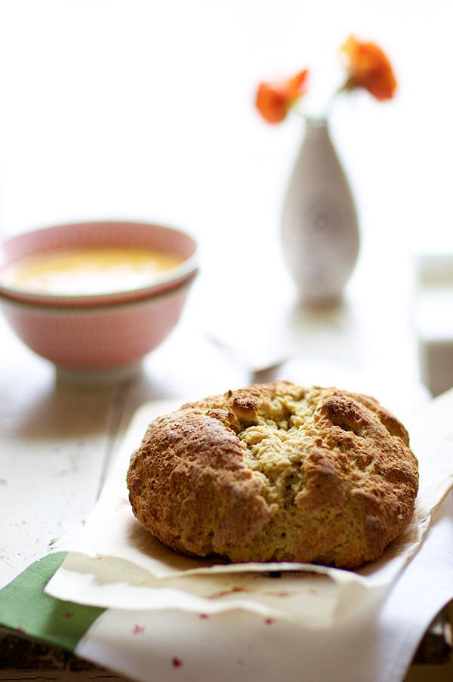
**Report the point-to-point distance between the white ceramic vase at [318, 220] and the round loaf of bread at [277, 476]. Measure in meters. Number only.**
0.366

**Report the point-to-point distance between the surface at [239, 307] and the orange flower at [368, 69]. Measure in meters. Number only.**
0.248

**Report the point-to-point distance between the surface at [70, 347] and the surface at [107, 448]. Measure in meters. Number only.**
0.093

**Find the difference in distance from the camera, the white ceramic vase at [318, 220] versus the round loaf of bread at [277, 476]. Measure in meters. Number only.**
0.309

